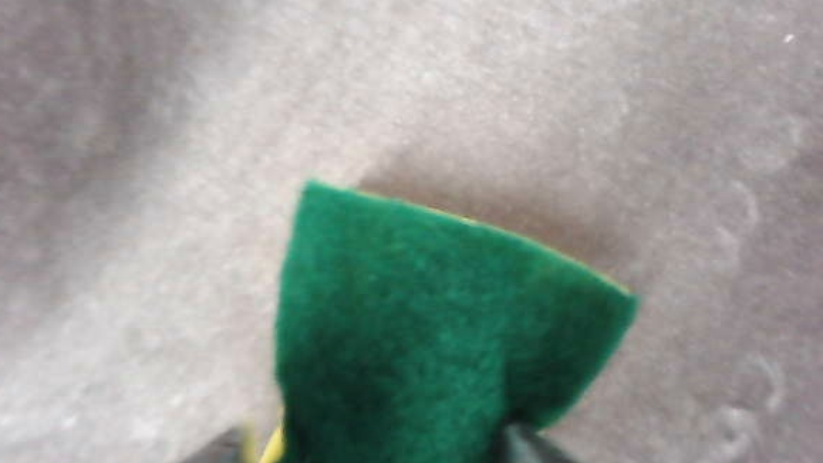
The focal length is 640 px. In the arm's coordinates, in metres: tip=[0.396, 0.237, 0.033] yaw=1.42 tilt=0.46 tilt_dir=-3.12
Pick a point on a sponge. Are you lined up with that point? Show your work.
Sponge: pixel (411, 446)
Spot straight below the gripper: (378, 438)
Offset right in the image ≈ 0.007 m
Offset up in the image ≈ 0.000 m
Image right, in the arm's axes = (cos(yaw), sin(yaw)) = (cos(1.42), sin(1.42)) = (0.150, 0.989)
Image up, in the arm's axes = (-sin(yaw), cos(yaw)) = (-0.989, 0.150)
Move = offset right * image right + offset up * image up = 0.007 * (0.150, 0.989) + 0.000 * (-0.989, 0.150) = (0.001, 0.007) m
New position = tip + move = (0.396, 0.237) + (0.001, 0.007) = (0.397, 0.244) m
Distance to move = sqrt(0.001^2 + 0.007^2) = 0.007 m
Lined up (within 0.02 m)? 0.007 < 0.02, so yes
